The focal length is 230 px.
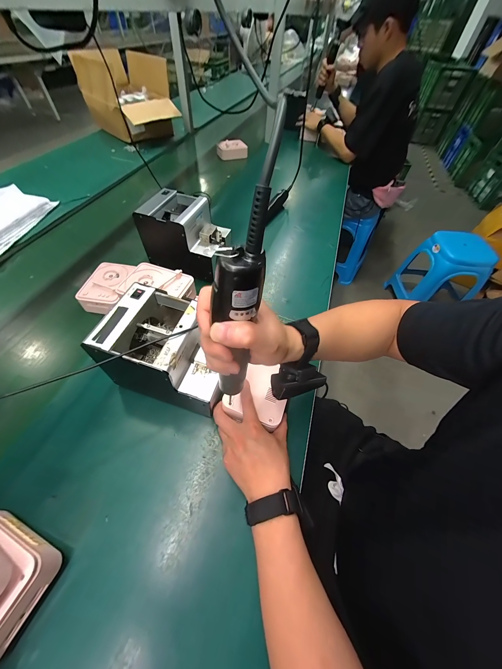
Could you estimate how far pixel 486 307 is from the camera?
0.267 metres

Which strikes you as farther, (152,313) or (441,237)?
(441,237)

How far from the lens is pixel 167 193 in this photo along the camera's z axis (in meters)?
0.552

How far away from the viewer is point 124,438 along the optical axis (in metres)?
0.379

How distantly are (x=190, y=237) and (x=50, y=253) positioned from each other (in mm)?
460

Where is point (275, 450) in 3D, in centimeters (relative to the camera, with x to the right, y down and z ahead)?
(3.3, 15.8, 31.9)

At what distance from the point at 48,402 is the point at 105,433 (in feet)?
0.384

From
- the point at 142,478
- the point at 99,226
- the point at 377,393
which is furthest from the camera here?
the point at 377,393

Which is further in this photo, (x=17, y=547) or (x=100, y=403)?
(x=100, y=403)

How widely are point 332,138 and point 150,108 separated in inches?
33.26

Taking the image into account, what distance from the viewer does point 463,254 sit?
4.138 feet

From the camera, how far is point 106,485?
0.343 metres

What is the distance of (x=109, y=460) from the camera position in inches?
14.24

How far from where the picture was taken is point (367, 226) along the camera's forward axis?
1416mm

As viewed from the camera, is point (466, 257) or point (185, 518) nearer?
point (185, 518)

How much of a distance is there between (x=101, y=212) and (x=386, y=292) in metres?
1.701

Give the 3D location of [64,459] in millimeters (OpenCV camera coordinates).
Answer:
(-283, 190, 356)

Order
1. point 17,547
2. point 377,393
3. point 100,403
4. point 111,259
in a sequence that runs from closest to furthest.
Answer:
point 17,547 < point 100,403 < point 111,259 < point 377,393

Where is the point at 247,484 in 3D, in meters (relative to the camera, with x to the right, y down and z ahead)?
(-0.004, 0.197, 0.308)

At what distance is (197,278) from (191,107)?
1.179 metres

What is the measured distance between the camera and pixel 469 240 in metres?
1.295

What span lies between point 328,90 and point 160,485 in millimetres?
1823

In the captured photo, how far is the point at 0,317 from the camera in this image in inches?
22.68
